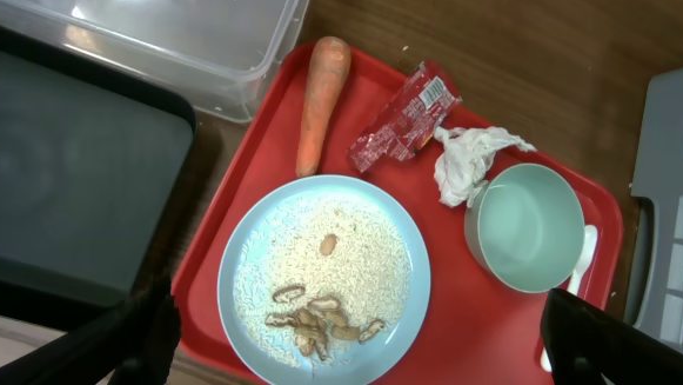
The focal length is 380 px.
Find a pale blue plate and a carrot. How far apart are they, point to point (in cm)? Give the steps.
Pale blue plate: at (374, 357), depth ≈ 34.0 cm
Carrot: at (332, 54), depth ≈ 33.1 cm
Offset across the image ≈ 26.9 cm
Depth offset = 34.0 - 33.1 = 0.9 cm
Distance = √(offset across the image² + depth offset²) = √(26.9² + 0.9²) = 26.9 cm
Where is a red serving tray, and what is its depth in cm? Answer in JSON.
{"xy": [479, 344], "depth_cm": 37.7}
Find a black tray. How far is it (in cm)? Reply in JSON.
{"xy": [89, 131], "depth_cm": 31.0}
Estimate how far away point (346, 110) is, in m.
0.370
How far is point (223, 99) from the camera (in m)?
0.310
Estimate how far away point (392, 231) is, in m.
0.358
